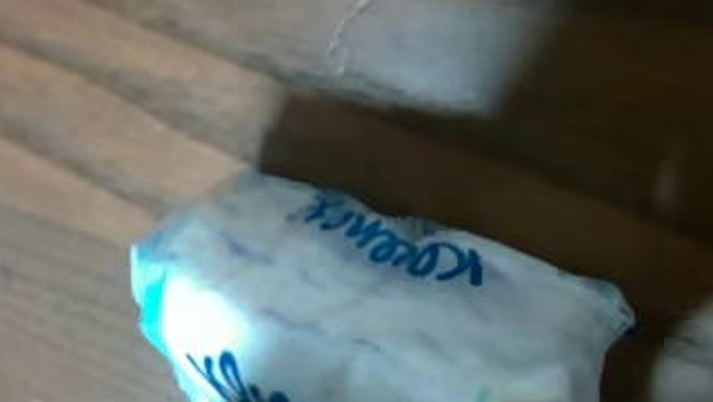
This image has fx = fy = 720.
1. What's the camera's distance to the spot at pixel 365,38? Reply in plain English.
The estimated depth of the spot at pixel 365,38 from the camera is 0.081 meters.
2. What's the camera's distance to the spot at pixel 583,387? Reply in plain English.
The estimated depth of the spot at pixel 583,387 from the camera is 0.070 meters.
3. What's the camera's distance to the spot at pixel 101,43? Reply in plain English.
The estimated depth of the spot at pixel 101,43 from the camera is 0.099 meters.
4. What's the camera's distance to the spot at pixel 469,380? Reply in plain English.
The estimated depth of the spot at pixel 469,380 from the camera is 0.066 meters.
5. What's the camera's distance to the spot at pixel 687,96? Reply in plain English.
The estimated depth of the spot at pixel 687,96 from the camera is 0.068 meters.
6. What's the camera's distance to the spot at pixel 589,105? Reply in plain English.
The estimated depth of the spot at pixel 589,105 from the camera is 0.073 meters.
